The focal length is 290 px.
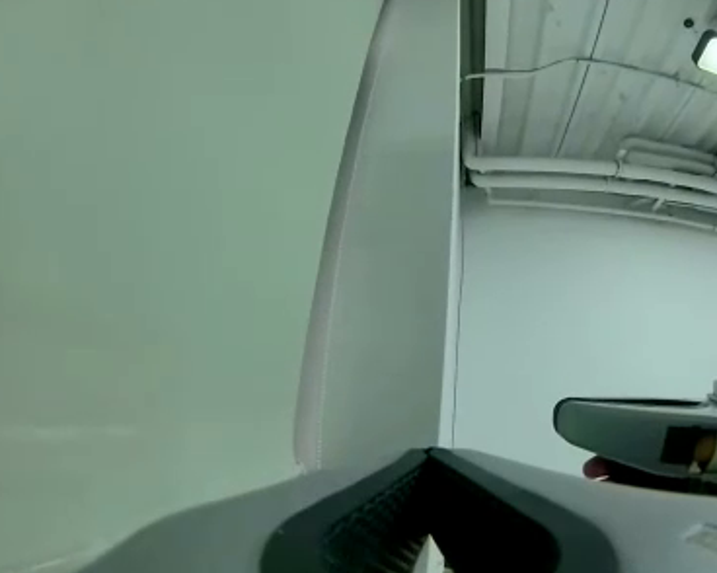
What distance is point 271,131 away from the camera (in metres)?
0.296

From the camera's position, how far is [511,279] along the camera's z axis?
1.716m

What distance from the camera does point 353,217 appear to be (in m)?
0.446

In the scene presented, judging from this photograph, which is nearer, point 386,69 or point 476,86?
point 386,69

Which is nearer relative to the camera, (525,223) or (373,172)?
(373,172)

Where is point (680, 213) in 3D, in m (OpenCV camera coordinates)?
(2.300, -0.612, 1.354)

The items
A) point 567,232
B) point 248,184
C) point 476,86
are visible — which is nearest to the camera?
point 248,184

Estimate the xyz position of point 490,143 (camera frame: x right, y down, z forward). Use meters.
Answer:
(0.763, -0.890, 1.583)

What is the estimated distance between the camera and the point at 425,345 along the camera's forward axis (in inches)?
13.68

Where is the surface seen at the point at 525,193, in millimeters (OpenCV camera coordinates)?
(1106, -656, 1759)

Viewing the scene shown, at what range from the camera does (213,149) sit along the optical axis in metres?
0.222

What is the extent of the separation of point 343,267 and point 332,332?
9.3 cm

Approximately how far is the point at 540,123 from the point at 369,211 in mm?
1819

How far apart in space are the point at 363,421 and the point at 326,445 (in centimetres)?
6.0

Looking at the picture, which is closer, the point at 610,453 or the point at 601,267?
the point at 610,453

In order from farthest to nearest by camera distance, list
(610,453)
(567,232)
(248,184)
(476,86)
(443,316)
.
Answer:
(567,232) > (476,86) > (443,316) > (248,184) > (610,453)

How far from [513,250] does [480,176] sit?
53.8 centimetres

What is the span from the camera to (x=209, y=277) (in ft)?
0.713

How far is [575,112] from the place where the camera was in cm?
135.5

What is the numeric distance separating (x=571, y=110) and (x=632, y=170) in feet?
1.699

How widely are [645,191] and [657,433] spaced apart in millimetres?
2160

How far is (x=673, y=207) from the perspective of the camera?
4.532 ft

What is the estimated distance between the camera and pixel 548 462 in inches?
51.50
